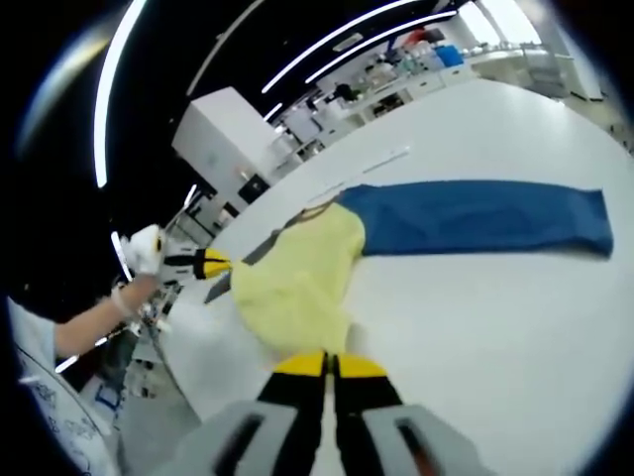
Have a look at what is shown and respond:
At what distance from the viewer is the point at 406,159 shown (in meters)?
0.355

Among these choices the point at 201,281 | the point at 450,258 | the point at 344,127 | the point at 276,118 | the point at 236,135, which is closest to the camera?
the point at 450,258

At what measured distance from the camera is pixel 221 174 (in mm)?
2780

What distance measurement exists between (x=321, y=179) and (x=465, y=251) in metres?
0.523

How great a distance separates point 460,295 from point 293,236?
33.3cm

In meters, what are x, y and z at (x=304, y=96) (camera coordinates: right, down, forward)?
(-0.636, -4.561, 4.661)

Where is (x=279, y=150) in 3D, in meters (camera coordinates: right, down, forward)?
(-0.635, -1.432, 2.511)

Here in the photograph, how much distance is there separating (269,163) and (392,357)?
10.251ft

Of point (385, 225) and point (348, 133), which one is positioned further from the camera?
point (348, 133)

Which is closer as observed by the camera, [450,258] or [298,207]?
[450,258]

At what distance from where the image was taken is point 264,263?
0.437m

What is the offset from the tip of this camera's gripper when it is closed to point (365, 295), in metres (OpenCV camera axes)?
(0.028, -0.015, 0.082)

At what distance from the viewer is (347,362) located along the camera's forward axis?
0.098m

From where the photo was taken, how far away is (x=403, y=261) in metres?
0.204

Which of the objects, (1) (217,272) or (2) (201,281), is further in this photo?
(2) (201,281)

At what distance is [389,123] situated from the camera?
605mm

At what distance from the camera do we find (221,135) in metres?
2.289

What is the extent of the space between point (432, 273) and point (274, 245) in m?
0.373

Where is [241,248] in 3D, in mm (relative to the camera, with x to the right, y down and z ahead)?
(-320, -28, 732)

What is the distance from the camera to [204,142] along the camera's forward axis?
2403mm

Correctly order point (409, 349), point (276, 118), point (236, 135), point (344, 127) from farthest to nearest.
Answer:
point (276, 118), point (236, 135), point (344, 127), point (409, 349)

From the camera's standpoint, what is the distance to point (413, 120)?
0.486 m

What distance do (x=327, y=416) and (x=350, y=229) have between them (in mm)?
239

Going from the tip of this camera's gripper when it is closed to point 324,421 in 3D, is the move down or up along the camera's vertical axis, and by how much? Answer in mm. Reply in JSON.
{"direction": "down", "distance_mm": 90}

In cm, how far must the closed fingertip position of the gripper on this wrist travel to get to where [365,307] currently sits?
7.6

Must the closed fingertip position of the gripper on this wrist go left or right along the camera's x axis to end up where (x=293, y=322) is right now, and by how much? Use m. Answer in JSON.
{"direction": "left", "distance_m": 0.046}

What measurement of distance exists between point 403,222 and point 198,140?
11.294ft
